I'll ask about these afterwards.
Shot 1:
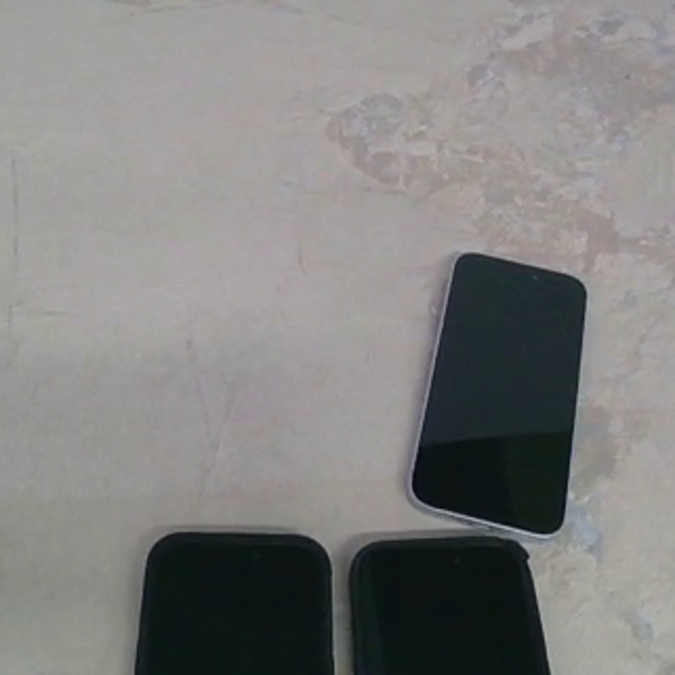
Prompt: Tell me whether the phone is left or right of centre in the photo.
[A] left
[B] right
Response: B

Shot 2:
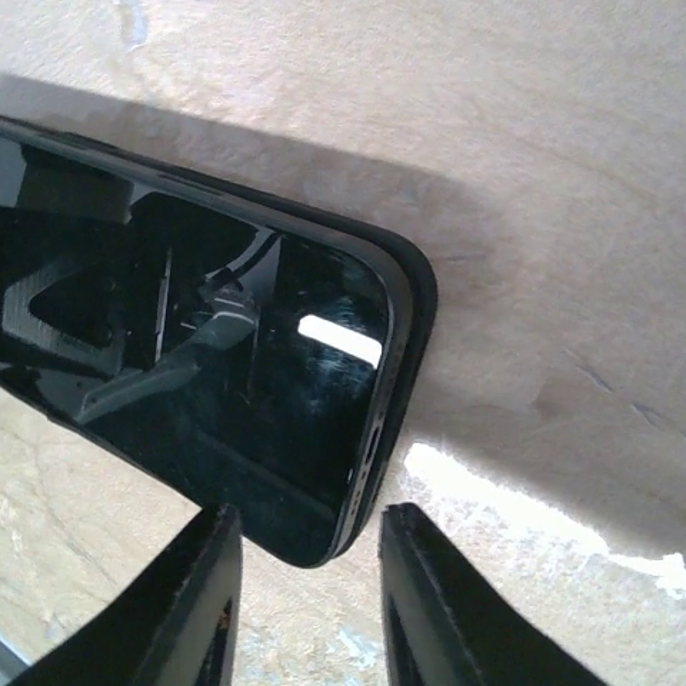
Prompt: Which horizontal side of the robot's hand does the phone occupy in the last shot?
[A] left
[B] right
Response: A

